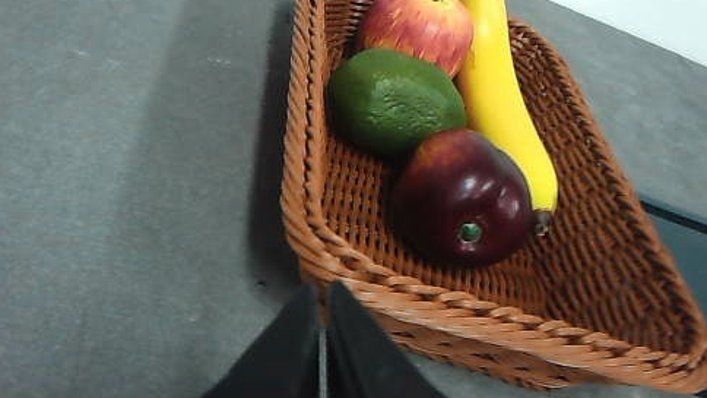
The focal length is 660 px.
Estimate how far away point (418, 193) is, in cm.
30.2
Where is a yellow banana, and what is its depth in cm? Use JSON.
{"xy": [498, 84], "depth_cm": 41.1}
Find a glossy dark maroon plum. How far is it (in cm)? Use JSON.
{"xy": [462, 199], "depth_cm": 29.4}
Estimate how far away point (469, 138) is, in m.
0.321
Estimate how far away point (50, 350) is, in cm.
22.8
